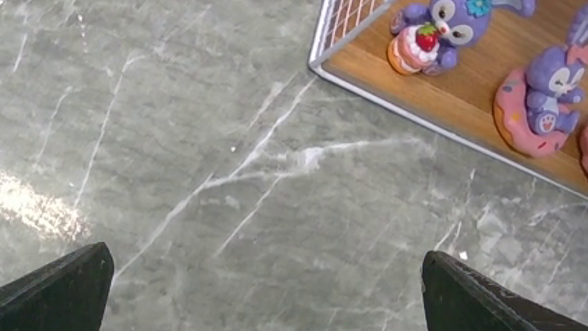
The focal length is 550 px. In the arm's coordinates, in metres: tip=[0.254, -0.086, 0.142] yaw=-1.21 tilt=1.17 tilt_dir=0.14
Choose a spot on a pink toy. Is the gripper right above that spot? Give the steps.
Pink toy: at (508, 109)
Spot straight below the gripper: (150, 288)
Offset right in the picture: about 0.213 m
Offset up in the picture: about 0.120 m
Picture right, in the arm's axes = (cos(yaw), sin(yaw)) = (cos(-1.21), sin(-1.21)) = (0.353, -0.936)
Picture up, in the arm's axes = (-sin(yaw), cos(yaw)) = (0.936, 0.353)
Move = offset right * picture right + offset up * picture up = 0.213 * (0.353, -0.936) + 0.120 * (0.936, 0.353) = (0.188, -0.157) m
Goal = tip + move = (0.254, -0.086) + (0.188, -0.157) = (0.442, -0.243) m
Length of the move = sqrt(0.188^2 + (-0.157)^2) = 0.245 m
Lined up (within 0.02 m)? 0.245 >= 0.02, so no
